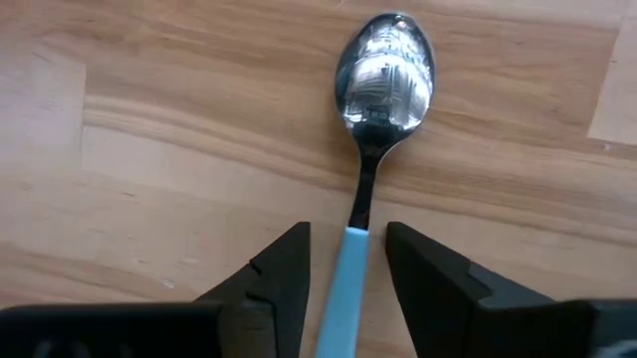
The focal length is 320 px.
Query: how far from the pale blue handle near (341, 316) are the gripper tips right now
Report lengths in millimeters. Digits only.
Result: 28
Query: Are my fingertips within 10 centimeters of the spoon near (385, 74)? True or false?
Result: true
